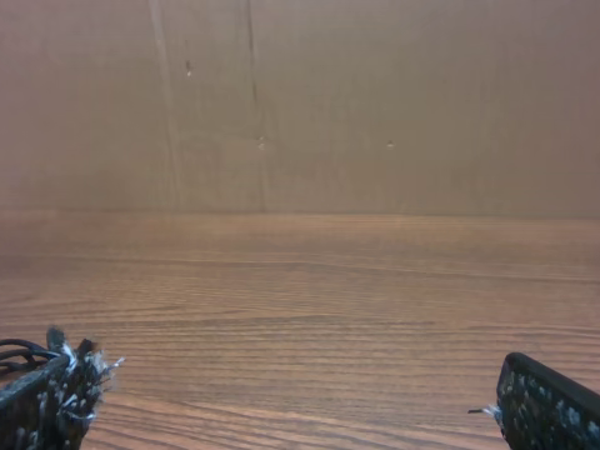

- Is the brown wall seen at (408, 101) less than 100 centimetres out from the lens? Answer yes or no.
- Yes
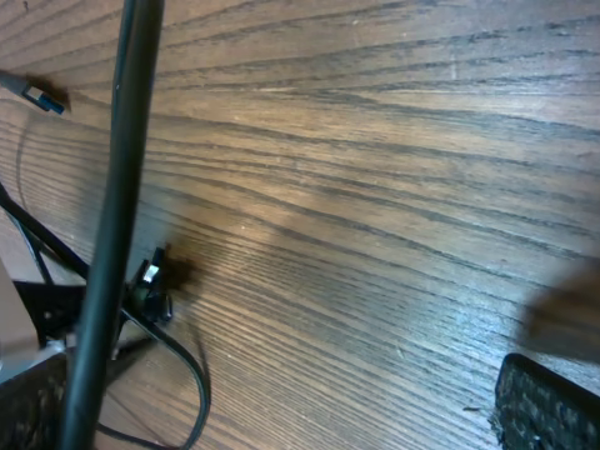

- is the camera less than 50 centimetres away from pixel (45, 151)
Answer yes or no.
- Yes
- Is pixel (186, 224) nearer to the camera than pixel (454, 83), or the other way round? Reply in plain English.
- The nearer one is pixel (454, 83).
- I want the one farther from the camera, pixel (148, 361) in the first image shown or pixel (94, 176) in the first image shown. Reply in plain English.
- Pixel (94, 176) in the first image shown is deeper.
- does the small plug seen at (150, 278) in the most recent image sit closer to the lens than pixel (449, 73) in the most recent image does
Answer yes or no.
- No
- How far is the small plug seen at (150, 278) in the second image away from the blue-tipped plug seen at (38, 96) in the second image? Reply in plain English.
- 9.5 centimetres
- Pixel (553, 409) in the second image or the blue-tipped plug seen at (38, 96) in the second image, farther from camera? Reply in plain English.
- Farther: the blue-tipped plug seen at (38, 96) in the second image
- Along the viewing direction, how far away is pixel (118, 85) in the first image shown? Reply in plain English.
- Maybe 62.0 centimetres.
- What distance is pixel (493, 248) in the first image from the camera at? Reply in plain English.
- I'd say 51.5 centimetres.
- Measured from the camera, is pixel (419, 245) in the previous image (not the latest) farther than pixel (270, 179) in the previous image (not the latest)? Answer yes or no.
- No
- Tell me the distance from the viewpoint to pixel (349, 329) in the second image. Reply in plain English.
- Somewhere near 13.5 centimetres.
